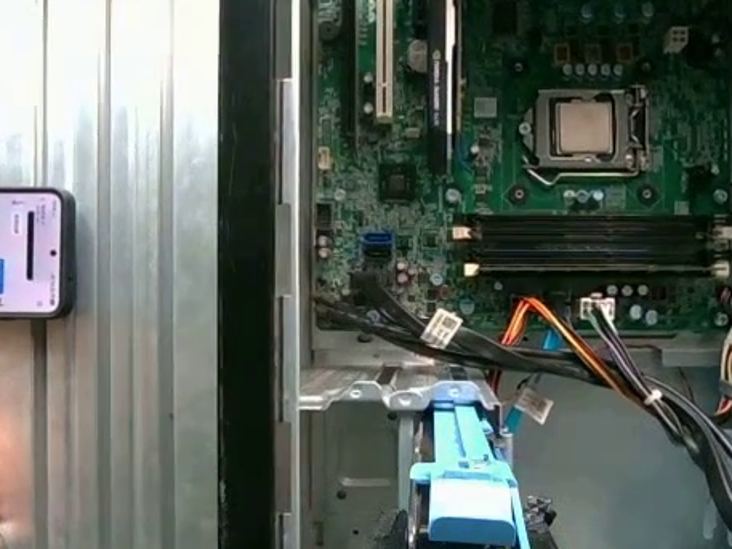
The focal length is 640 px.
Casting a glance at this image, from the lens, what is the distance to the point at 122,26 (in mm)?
411

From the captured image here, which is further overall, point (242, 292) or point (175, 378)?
point (175, 378)

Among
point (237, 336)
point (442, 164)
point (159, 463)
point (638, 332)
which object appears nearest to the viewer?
point (237, 336)

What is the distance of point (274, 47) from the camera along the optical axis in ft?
0.735

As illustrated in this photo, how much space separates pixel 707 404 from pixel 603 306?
10.1cm

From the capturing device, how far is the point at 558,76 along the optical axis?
36.6 cm

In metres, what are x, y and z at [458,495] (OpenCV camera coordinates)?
(0.019, 0.046, 0.129)

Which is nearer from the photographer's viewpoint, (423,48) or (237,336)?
(237,336)

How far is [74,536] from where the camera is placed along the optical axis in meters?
0.404

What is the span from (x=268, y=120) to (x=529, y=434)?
25.6 centimetres

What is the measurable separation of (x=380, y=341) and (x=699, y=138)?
0.224 m

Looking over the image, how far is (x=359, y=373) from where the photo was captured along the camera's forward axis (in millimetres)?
327

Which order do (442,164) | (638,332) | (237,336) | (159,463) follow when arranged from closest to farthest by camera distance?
(237,336) < (442,164) < (638,332) < (159,463)

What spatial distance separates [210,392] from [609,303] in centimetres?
24.3

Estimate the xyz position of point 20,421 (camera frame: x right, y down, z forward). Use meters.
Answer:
(-0.214, 0.092, 0.409)

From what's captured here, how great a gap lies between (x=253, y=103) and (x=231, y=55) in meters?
0.018

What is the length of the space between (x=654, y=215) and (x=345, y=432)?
0.734ft

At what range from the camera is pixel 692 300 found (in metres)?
0.355

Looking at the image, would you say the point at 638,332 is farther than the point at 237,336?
Yes

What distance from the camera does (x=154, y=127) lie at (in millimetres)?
406

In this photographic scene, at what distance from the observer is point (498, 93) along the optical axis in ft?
1.214

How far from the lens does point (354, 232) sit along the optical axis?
37.4cm

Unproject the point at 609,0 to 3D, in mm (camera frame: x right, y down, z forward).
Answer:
(143, -161, 364)
